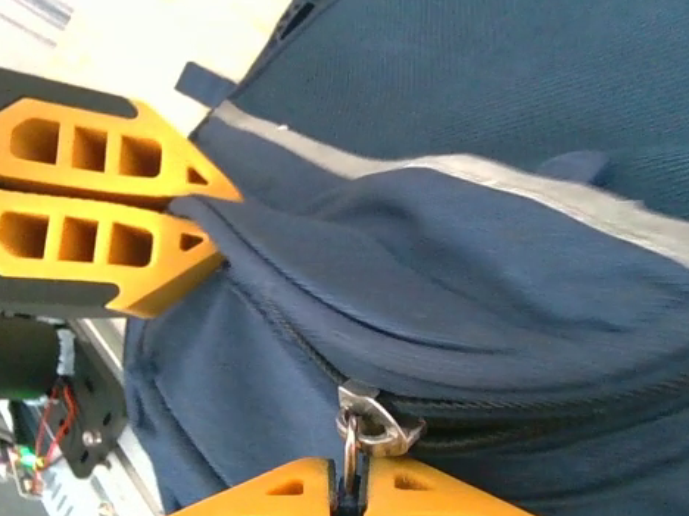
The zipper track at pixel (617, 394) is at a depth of 8.5 cm.
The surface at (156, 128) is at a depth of 14.8 cm.
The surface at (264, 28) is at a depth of 41.9 cm.
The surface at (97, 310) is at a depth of 13.8 cm.
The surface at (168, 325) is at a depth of 14.8 cm.
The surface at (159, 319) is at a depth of 14.8 cm.
